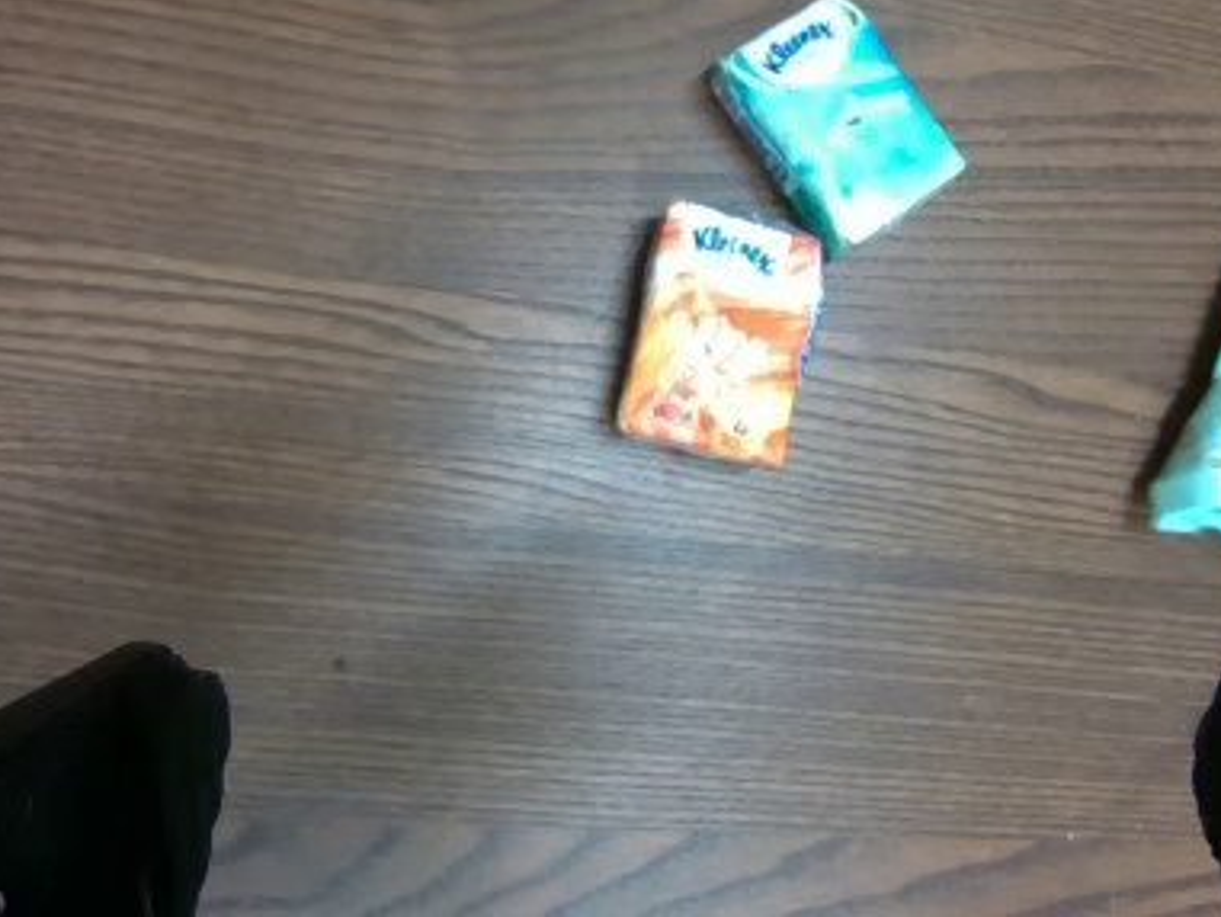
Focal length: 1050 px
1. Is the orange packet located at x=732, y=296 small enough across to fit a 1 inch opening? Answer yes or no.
No.
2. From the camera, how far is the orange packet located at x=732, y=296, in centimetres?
31.9 centimetres.
